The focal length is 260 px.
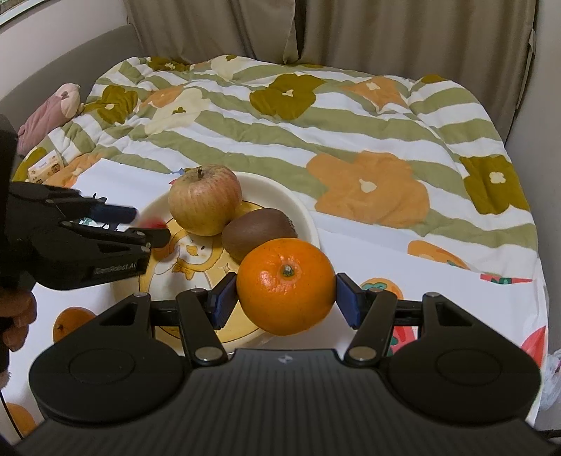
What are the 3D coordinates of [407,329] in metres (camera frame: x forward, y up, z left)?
(0.187, -0.095, -0.103)

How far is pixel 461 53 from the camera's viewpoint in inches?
29.68

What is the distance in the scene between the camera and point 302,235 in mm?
232

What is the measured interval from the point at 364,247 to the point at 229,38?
4.189ft

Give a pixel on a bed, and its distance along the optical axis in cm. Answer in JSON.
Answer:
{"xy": [350, 116], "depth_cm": 65.6}

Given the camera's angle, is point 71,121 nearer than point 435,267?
No

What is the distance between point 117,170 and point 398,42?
1.12m

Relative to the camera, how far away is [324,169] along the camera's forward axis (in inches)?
22.97

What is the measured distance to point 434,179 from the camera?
1.702ft

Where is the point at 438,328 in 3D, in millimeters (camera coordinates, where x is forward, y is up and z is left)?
(63, -33, -46)

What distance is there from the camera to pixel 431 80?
0.76 metres

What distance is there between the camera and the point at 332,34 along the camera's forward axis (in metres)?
0.94

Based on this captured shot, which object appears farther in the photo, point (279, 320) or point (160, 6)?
point (160, 6)

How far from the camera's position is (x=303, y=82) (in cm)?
80.0

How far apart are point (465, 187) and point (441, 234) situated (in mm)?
180

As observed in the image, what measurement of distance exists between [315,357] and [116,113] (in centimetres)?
118.8

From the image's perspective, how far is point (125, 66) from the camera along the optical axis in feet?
3.30

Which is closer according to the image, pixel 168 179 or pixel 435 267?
pixel 435 267
